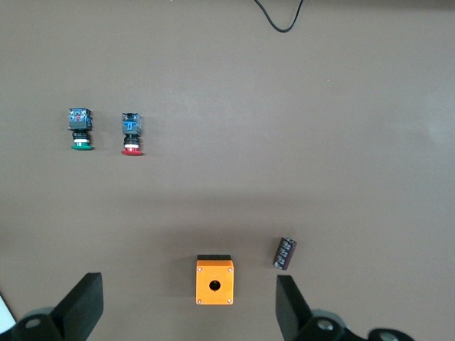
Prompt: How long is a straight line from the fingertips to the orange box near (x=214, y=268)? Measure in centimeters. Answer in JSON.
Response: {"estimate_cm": 42.4}

